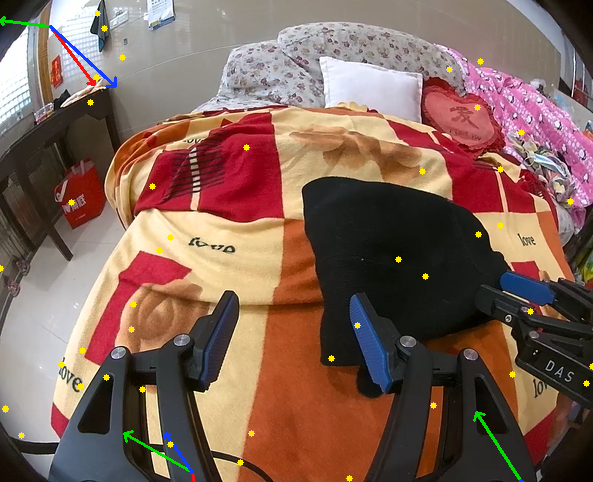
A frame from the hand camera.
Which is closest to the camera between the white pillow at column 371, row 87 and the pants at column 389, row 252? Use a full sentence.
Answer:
Of the white pillow at column 371, row 87 and the pants at column 389, row 252, the lower depth value goes to the pants.
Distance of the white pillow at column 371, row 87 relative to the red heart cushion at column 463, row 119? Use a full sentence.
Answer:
distance from the red heart cushion at column 463, row 119 to the white pillow at column 371, row 87 is roughly 400 mm
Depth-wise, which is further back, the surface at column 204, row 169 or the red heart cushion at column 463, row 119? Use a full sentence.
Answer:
As for the surface at column 204, row 169 and the red heart cushion at column 463, row 119, the farther away is the red heart cushion at column 463, row 119.
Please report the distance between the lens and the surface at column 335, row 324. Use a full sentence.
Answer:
In camera coordinates, the surface at column 335, row 324 has a depth of 135 mm.
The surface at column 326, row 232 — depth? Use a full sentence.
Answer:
In camera coordinates, the surface at column 326, row 232 has a depth of 167 mm.
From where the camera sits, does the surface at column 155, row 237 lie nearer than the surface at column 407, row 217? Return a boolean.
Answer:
False
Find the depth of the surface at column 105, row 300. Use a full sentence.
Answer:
The depth of the surface at column 105, row 300 is 186 mm.
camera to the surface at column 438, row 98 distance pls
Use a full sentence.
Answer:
The range from the camera to the surface at column 438, row 98 is 654 mm.
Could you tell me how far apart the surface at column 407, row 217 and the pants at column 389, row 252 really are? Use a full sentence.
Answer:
From the surface at column 407, row 217 to the pants at column 389, row 252 it is 47 mm.
